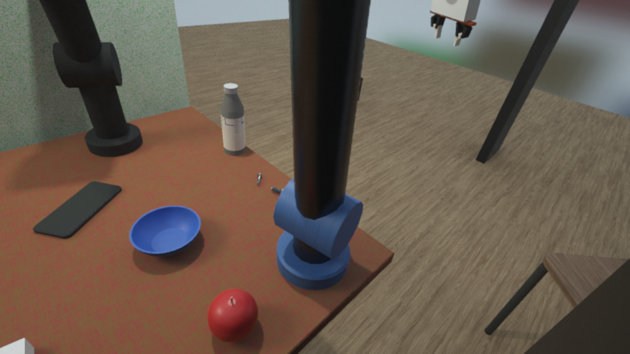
Say how far the bottle near (233, 121) is from the bowl near (165, 230). Reply in plain English.
It's about 285 millimetres.
What distance is there between the point at (366, 211) and the phone near (77, 210)? Reply in plain English.
Around 1377 millimetres, point to point.
In three-dimensional space, how far apart are the point at (339, 151) and the point at (335, 272)? Reply in plain English.
Approximately 221 millimetres.
